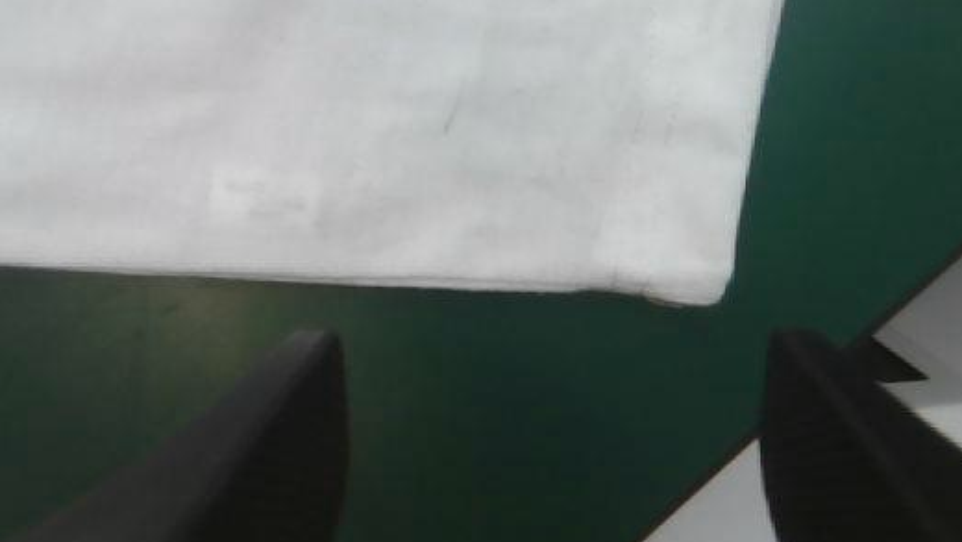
Distance between end-effector fingertips and the cloth at pixel (345, 19)? Distance is 0.089 m.
